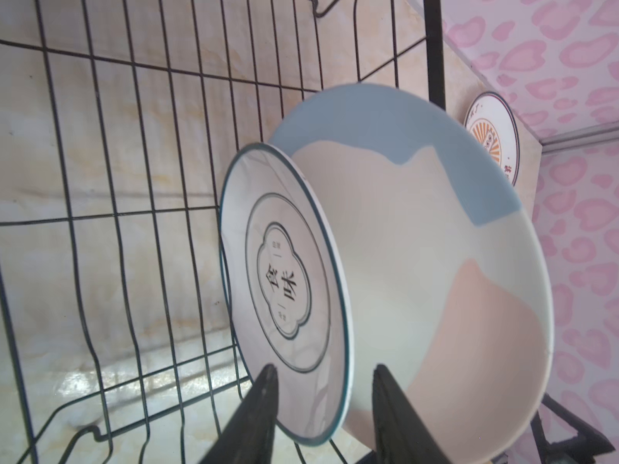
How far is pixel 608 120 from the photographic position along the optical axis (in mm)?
541

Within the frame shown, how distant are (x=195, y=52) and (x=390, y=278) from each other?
0.271 meters

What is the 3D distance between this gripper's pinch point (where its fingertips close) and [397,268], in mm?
83

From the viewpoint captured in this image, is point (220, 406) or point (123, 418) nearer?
point (123, 418)

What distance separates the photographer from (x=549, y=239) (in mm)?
619

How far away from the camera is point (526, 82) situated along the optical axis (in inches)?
20.17

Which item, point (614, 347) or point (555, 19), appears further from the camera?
point (614, 347)

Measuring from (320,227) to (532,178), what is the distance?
2.431ft

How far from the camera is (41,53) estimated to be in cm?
21.4

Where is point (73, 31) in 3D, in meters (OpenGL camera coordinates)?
(-0.191, 0.153, -0.222)

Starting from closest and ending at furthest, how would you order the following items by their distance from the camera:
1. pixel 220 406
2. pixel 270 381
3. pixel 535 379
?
pixel 270 381, pixel 535 379, pixel 220 406

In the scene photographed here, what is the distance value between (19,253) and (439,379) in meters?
0.313

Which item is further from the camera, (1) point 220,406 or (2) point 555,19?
(2) point 555,19

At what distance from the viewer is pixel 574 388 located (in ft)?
1.716

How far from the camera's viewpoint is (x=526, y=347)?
110 millimetres

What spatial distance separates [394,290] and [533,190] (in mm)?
685

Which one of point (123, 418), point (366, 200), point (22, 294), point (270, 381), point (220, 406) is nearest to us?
point (270, 381)

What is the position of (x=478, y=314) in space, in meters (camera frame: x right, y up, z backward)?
(0.085, -0.039, -0.125)

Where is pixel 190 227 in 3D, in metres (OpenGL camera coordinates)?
(-0.117, 0.004, -0.265)

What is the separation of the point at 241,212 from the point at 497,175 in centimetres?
17.1

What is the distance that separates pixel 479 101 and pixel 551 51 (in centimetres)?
14.2

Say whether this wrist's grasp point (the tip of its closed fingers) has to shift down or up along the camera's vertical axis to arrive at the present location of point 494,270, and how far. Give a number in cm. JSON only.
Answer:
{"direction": "up", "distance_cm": 3.4}

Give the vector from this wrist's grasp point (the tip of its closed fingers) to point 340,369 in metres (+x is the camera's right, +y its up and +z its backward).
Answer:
(0.011, -0.012, -0.033)

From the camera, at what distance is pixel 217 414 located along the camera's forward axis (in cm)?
28.3

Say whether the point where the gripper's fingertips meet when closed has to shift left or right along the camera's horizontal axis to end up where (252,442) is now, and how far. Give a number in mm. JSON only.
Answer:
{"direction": "left", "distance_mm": 18}

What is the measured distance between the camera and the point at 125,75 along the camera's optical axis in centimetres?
23.6

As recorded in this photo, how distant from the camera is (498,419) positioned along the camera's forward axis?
0.123 meters
